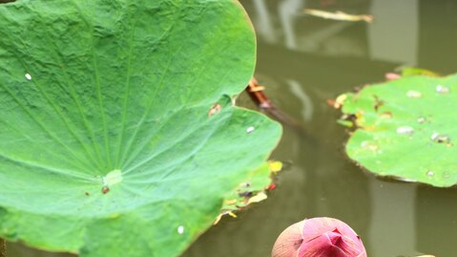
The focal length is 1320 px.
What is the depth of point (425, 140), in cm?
114.4
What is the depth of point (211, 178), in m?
0.785
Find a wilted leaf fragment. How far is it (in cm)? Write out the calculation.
Pixel: (339, 15)
Endpoints: (303, 11), (373, 19)
Size in pixels = √((373 − 303)² + (19 − 11)²) = 70 px
Actual size ≈ 8.2 cm
Distance = focal length × actual size ÷ size in pixels = 1320 × 8.2 ÷ 70 = 154.6 cm
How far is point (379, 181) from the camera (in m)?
1.117
